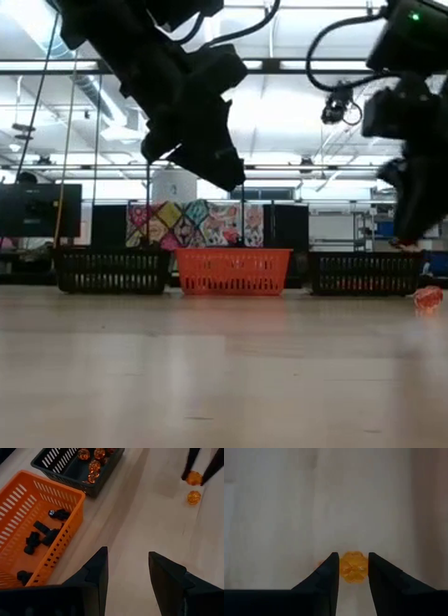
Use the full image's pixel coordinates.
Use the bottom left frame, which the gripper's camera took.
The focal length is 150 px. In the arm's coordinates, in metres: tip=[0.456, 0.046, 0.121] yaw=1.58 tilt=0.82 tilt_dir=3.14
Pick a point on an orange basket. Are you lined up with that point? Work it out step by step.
Orange basket: pixel (0, 536)
Spot straight below the gripper: (129, 584)
Offset right in the image ~ -0.190 m
Offset up in the image ~ 0.063 m
Image right, in the arm's axes = (cos(yaw), sin(yaw)) = (cos(1.58), sin(1.58)) = (-0.009, 1.000)
Image up, in the arm's axes = (-sin(yaw), cos(yaw)) = (-1.000, -0.009)
Move = offset right * image right + offset up * image up = -0.190 * (-0.009, 1.000) + 0.063 * (-1.000, -0.009) = (-0.061, -0.191) m
New position = tip + move = (0.456, 0.046) + (-0.061, -0.191) = (0.395, -0.145) m
Distance to move = sqrt((-0.061)**2 + (-0.191)**2) = 0.201 m
Lined up (within 0.02 m)? 0.201 >= 0.02, so no
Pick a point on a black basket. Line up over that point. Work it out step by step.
Black basket: pixel (65, 469)
Spot straight below the gripper: (129, 584)
Offset right in the image ~ -0.120 m
Offset up in the image ~ 0.211 m
Image right, in the arm's axes = (cos(yaw), sin(yaw)) = (cos(1.58), sin(1.58)) = (-0.009, 1.000)
Image up, in the arm's axes = (-sin(yaw), cos(yaw)) = (-1.000, -0.009)
Move = offset right * image right + offset up * image up = -0.120 * (-0.009, 1.000) + 0.211 * (-1.000, -0.009) = (-0.210, -0.122) m
New position = tip + move = (0.456, 0.046) + (-0.210, -0.122) = (0.246, -0.076) m
Distance to move = sqrt((-0.210)**2 + (-0.122)**2) = 0.243 m
Lined up before moving (within 0.02 m)? 0.243 >= 0.02, so no
